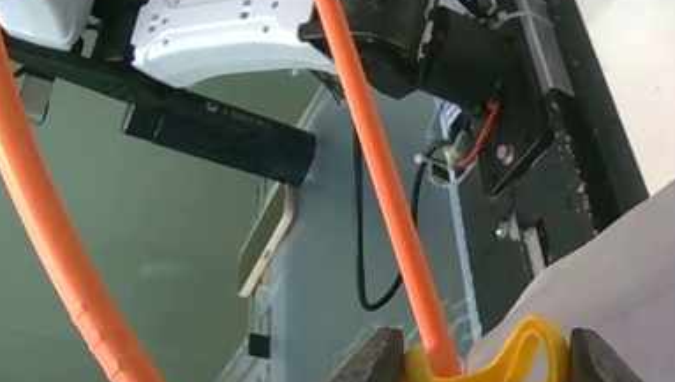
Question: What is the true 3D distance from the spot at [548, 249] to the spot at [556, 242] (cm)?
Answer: Approximately 0.8 cm.

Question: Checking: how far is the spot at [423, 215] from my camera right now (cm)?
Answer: Approximately 62.4 cm.

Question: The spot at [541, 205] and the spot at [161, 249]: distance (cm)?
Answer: Approximately 153.4 cm.

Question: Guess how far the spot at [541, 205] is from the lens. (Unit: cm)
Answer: Approximately 47.5 cm.

